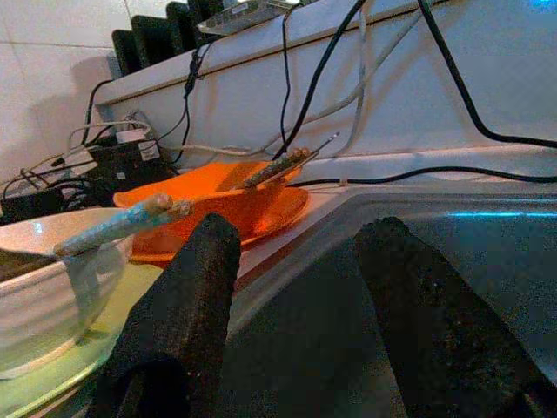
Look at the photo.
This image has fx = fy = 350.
Q: How far away does the spot at (264, 266) sit from the point where this was shot?
A) 557 millimetres
B) 286 millimetres
C) 147 millimetres
A: B
Q: Camera distance of the spot at (116, 133)?
A) 2269 millimetres
B) 344 millimetres
C) 1209 millimetres
D) 645 millimetres
A: D
Q: am i right that the spot at (379, 266) is further from camera than the spot at (191, 335)
A) No
B) Yes
A: B
Q: Could you check which is nearer to the camera, the spot at (85, 37) or the spot at (493, 225)?
A) the spot at (493, 225)
B) the spot at (85, 37)
A: A
Q: Where along the depth axis is the spot at (444, 188), counting from the camera?
A) 377 millimetres
B) 566 millimetres
C) 851 millimetres
D) 251 millimetres
A: A
